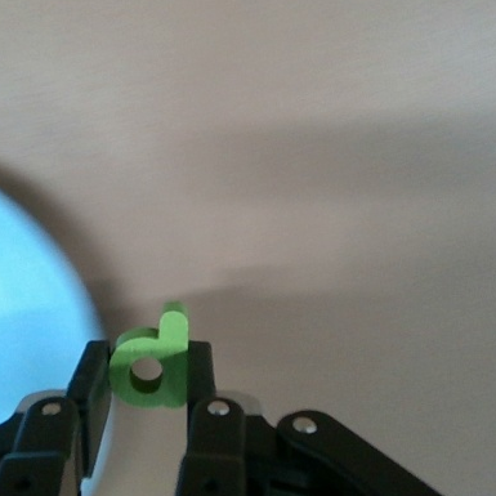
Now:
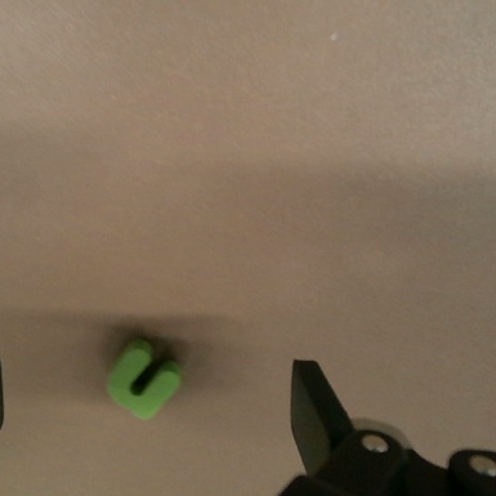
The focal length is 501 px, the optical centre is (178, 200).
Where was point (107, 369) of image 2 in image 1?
out of view
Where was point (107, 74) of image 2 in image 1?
out of view
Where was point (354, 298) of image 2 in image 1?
out of view
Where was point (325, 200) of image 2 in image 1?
out of view
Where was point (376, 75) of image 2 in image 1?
out of view
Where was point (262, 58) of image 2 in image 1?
out of view
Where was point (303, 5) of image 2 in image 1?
out of view
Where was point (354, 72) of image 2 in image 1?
out of view
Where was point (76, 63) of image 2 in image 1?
out of view
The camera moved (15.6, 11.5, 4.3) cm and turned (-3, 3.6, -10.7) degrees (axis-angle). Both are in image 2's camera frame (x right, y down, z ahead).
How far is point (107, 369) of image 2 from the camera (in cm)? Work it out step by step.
Same point in image 1: out of view, so can't triangulate
Depth ≈ 19.5 cm
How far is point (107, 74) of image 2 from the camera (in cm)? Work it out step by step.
Same point in image 1: out of view, so can't triangulate
Depth ≈ 17.6 cm
